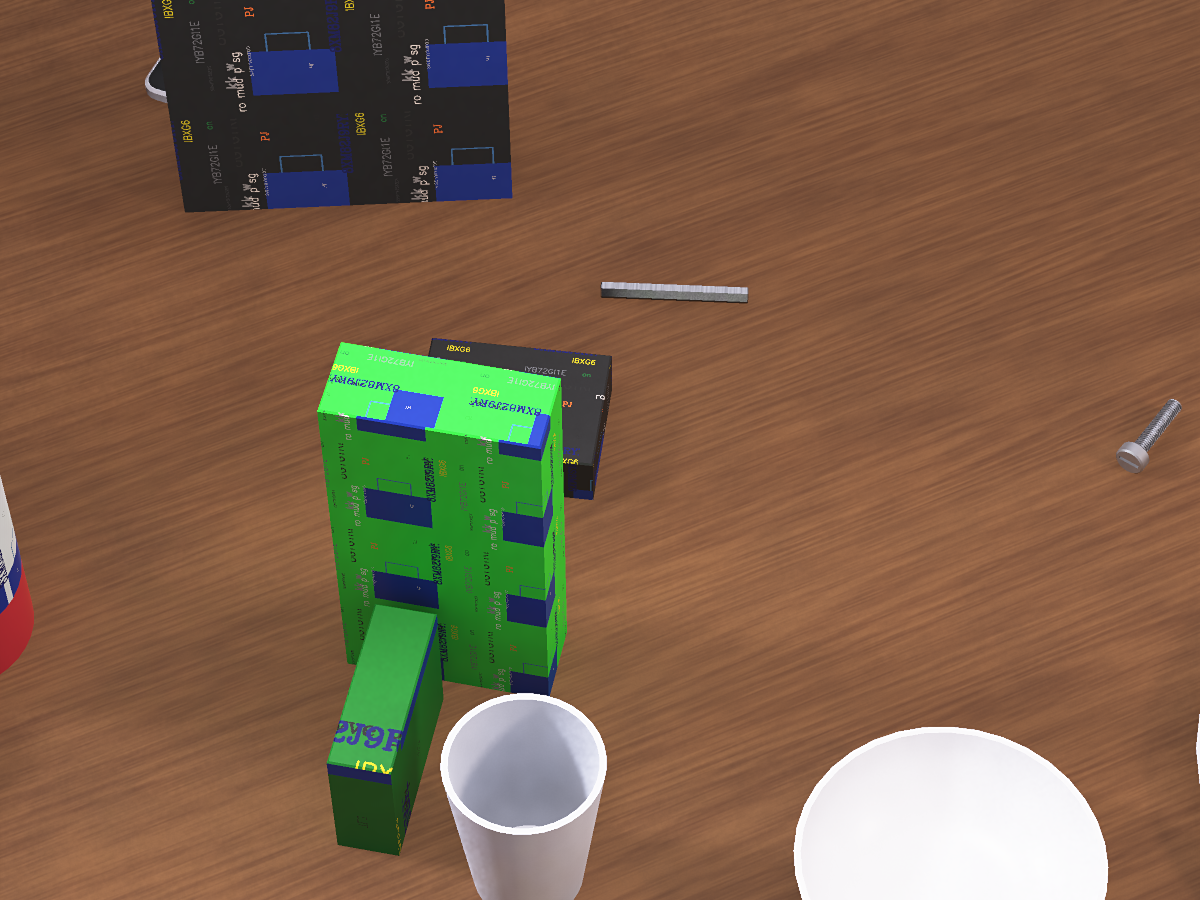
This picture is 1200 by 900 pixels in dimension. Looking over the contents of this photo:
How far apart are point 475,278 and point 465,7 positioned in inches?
5.85

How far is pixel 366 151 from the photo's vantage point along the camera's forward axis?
1.630m

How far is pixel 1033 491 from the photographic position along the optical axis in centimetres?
154.7

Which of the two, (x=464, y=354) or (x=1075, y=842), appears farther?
(x=464, y=354)

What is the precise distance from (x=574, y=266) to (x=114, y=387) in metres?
0.240

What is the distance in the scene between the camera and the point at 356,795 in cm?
139.0

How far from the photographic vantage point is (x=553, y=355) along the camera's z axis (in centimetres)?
156.3

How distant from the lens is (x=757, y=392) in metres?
1.585

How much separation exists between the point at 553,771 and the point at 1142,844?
0.265 meters

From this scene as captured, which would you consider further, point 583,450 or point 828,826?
point 583,450

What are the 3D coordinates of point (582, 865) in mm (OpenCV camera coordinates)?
(-8, 179, 1389)

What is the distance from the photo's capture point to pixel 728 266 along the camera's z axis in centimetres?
163.6

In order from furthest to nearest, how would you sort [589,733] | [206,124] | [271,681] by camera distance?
[206,124] > [271,681] > [589,733]

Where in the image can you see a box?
(386, 730)

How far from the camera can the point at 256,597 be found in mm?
1511

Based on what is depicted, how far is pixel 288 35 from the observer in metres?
1.563

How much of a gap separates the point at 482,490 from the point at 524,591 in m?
0.071

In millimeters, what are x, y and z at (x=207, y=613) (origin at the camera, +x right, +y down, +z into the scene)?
(-184, 77, 1506)
